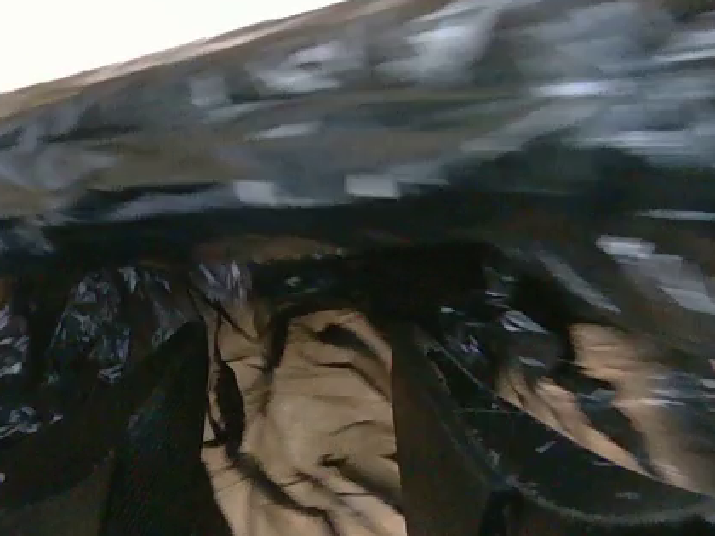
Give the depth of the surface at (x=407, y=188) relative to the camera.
9.2 cm.
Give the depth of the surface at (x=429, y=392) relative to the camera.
11.0 cm.
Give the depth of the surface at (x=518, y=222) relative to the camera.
9.7 cm.
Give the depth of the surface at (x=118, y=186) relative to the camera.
9.4 cm.
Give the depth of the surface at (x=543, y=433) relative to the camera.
9.5 cm.
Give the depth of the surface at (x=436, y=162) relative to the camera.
9.1 cm.
